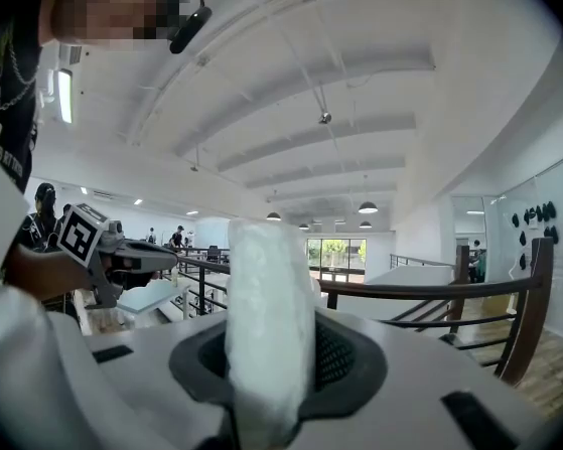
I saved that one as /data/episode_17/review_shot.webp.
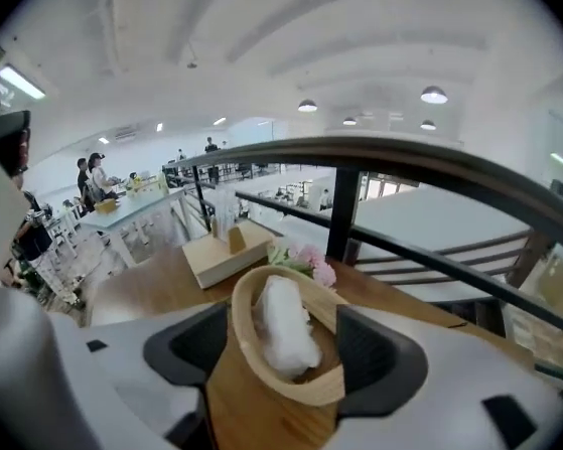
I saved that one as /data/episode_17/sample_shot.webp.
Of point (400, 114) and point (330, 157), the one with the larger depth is point (400, 114).
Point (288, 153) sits 0.42 m from the camera.
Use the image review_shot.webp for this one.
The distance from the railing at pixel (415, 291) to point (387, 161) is 4.40 m.
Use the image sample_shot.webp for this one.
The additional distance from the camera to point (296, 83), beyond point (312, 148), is 3.58 m.
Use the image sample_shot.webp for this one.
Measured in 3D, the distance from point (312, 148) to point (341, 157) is 0.09 m.
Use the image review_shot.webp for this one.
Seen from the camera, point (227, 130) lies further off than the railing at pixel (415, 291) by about 2.45 m.
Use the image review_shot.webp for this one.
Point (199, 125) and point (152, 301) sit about 3.36 m from each other.
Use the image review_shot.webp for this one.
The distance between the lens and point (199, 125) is 2.71 m.
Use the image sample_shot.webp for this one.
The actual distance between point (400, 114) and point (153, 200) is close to 6.86 m.
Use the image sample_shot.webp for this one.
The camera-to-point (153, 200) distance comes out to 1.05 m.
